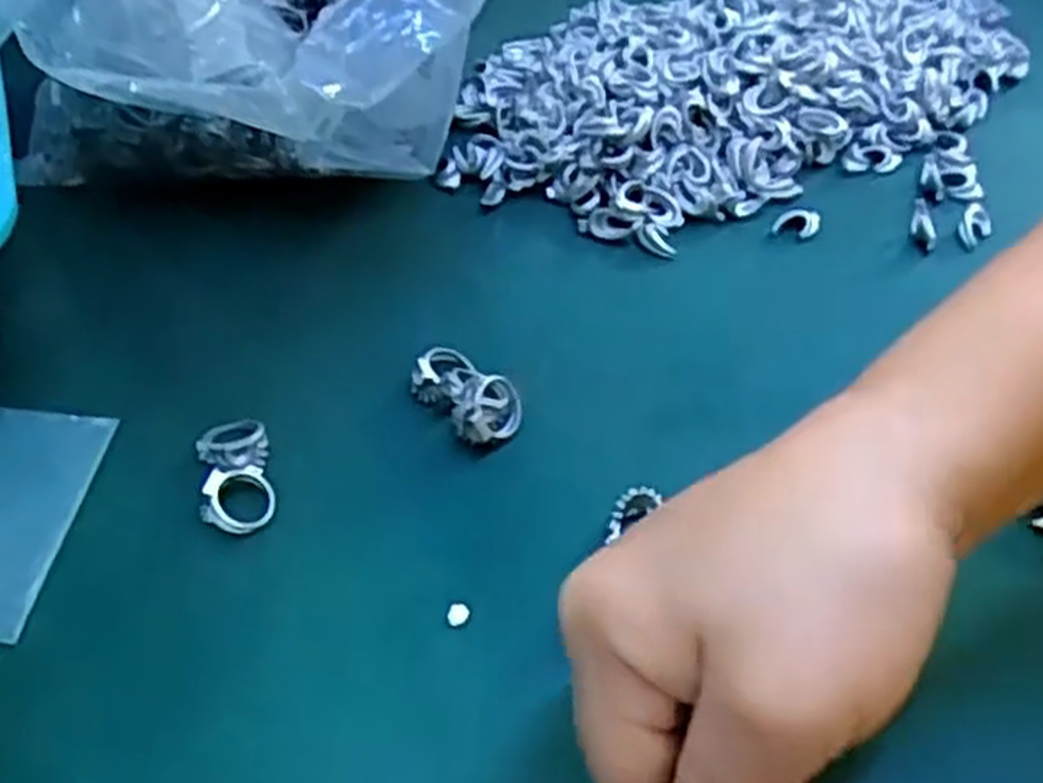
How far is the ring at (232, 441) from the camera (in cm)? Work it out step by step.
Opposite edges: (194, 444), (269, 444)
Physical size ≈ 2.4 cm
Size in the image = 269 − 194 = 75 px
Focal length ≈ 1030 px
Distance = focal length × physical size / size in the image = 1030 × 2.4 / 75 = 33.0 cm
